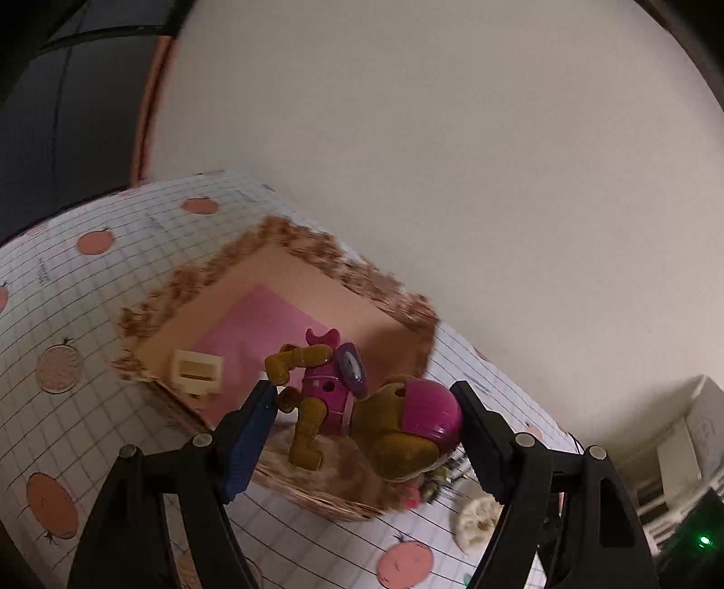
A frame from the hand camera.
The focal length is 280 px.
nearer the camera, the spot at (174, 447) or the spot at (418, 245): The spot at (174, 447).
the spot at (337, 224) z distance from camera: 60 cm.
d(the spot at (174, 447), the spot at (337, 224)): 54 cm.
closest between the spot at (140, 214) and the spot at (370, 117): The spot at (140, 214).
